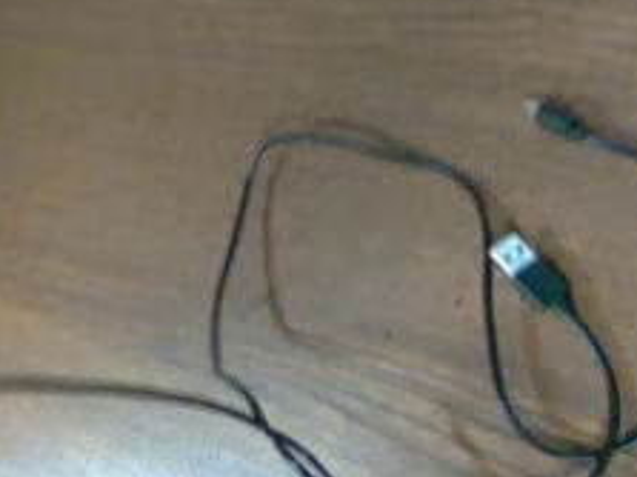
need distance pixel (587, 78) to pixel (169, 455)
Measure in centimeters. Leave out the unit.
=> 26.1
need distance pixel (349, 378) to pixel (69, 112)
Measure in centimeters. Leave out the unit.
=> 25.3
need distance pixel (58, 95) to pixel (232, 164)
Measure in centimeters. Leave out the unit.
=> 15.6
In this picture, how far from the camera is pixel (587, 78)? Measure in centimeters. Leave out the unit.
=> 37.2
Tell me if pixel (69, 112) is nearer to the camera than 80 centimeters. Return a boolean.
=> true
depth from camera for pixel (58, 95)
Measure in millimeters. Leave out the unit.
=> 557
